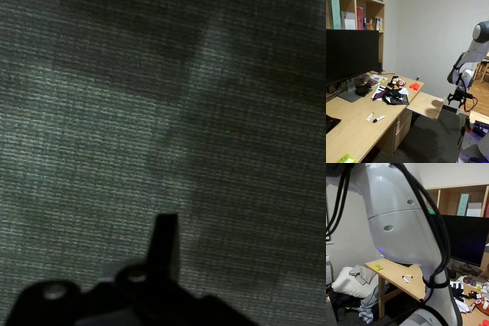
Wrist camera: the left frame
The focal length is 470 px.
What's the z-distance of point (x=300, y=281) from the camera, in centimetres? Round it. 97
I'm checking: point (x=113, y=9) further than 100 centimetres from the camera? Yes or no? no
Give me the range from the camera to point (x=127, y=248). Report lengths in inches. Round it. 38
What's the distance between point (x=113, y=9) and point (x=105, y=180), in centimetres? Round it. 31
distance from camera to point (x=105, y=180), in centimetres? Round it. 93
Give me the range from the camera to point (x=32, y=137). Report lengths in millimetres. 911
